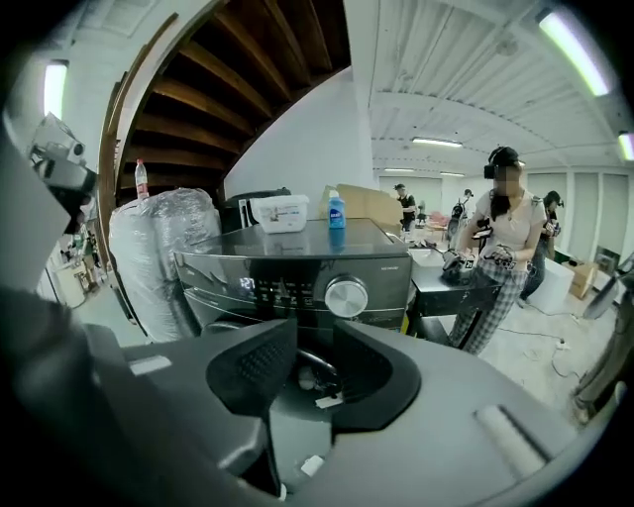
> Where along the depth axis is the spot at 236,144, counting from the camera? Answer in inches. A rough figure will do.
55
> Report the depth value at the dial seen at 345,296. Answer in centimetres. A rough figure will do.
21
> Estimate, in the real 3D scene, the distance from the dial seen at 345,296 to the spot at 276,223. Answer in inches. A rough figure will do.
12
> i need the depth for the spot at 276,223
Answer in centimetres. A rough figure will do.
43
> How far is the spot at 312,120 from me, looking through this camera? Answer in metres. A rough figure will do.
1.34
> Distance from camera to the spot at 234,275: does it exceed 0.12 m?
Yes
